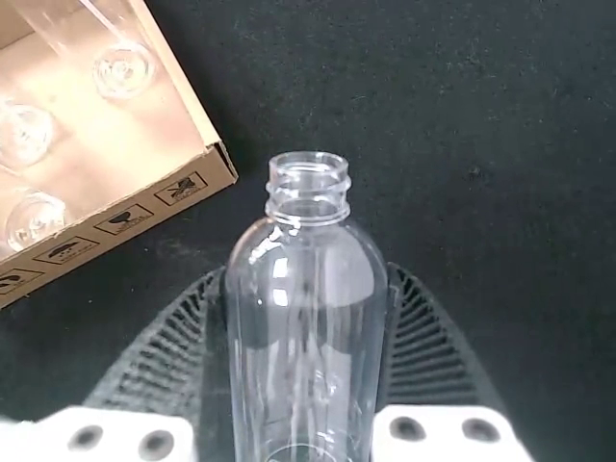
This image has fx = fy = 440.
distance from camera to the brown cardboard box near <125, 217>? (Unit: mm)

211 mm.

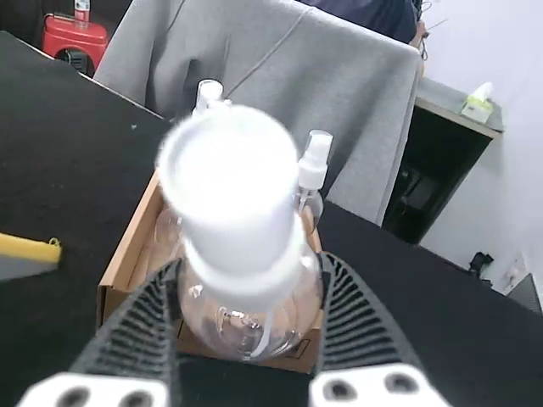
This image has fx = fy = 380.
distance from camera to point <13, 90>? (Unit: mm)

484 mm.

